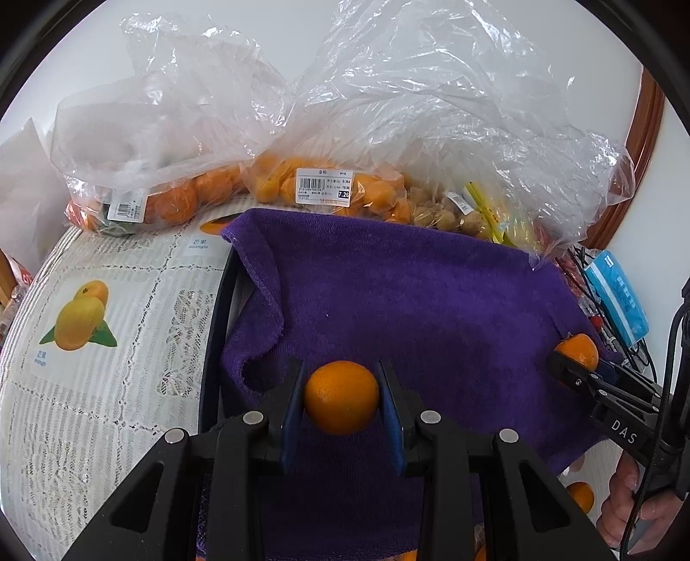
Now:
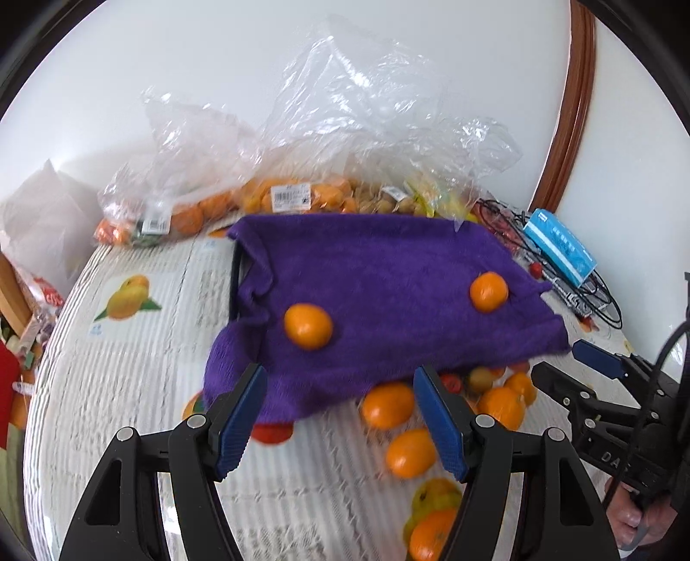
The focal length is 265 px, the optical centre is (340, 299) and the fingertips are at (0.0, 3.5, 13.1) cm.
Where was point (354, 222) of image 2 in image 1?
[411, 239]
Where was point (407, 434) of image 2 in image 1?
out of view
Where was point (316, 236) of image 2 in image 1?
[356, 252]
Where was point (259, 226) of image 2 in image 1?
[272, 227]
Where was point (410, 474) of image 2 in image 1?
out of view
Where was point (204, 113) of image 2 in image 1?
[204, 43]
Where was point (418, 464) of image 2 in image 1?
out of view
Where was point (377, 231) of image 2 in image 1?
[440, 256]
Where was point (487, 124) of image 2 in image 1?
[615, 149]
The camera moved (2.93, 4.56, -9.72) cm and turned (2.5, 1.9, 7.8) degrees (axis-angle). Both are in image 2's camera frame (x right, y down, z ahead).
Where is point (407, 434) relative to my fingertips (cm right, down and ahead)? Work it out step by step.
Match in image 1: out of view, so can't triangulate
Estimated depth ≈ 14.6 cm
Right of the camera ≈ 4.2 cm
Down from the camera ≈ 8.4 cm
Offset = (right, down, depth) - fingertips = (4.2, 8.4, 14.6) - (0.0, 3.5, 13.1) = (4.2, 4.9, 1.5) cm
If I closed now, would that point be between the fingertips? no
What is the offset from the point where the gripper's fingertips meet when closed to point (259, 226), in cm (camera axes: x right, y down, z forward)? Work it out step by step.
Match in image 1: (272, 227)
Lens distortion: too large to triangulate
Estimated depth ≈ 27.9 cm
Right of the camera ≈ -9.0 cm
Down from the camera ≈ -8.2 cm
Offset = (right, down, depth) - fingertips = (-9.0, -8.2, 27.9) - (0.0, 3.5, 13.1) = (-9.0, -11.7, 14.8) cm
If I closed now, would that point be between the fingertips? no
